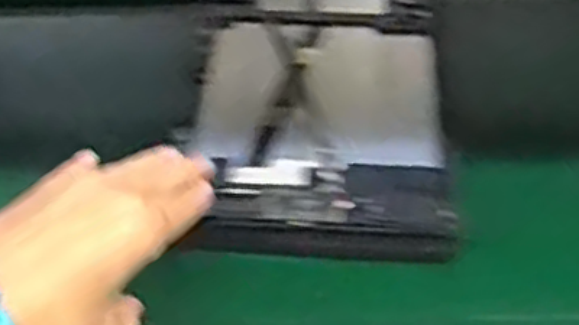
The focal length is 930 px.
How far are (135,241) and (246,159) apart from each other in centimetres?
13.6

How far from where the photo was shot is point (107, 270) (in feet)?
1.217

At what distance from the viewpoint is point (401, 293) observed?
465mm

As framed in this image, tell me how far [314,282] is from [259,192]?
0.054 metres

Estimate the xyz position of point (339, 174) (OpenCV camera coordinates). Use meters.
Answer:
(0.026, 0.006, 0.488)

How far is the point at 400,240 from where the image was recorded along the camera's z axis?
46.7cm

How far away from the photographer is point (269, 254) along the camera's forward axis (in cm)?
47.7

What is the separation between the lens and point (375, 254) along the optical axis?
472 millimetres

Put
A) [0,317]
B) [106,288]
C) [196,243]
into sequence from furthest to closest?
1. [196,243]
2. [106,288]
3. [0,317]

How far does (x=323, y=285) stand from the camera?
0.471 m

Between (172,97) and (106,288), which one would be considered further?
(172,97)

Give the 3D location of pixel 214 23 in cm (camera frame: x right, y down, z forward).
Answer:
(-4.9, -9.0, 60.0)

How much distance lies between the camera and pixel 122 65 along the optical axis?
22.84 inches

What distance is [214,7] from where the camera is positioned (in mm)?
611

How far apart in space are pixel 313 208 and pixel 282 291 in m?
0.045

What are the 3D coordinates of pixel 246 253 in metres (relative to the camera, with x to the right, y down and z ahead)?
(-0.022, 0.047, 0.477)

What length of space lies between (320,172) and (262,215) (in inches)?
1.64

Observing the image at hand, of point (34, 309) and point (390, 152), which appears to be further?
point (390, 152)

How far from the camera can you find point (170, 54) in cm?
57.9

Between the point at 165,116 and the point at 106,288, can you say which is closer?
the point at 106,288

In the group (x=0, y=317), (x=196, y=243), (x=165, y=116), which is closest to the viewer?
(x=0, y=317)

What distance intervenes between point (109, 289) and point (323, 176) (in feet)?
0.489
